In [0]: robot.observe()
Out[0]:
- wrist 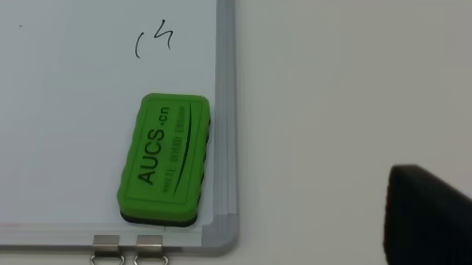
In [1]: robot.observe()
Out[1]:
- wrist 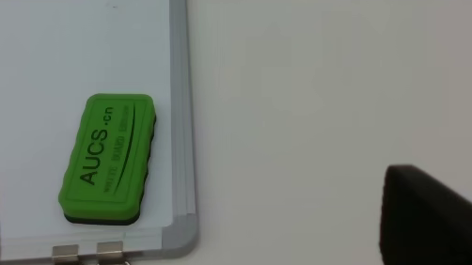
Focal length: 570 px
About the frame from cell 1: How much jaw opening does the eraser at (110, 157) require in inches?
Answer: Something like 2.3 in.
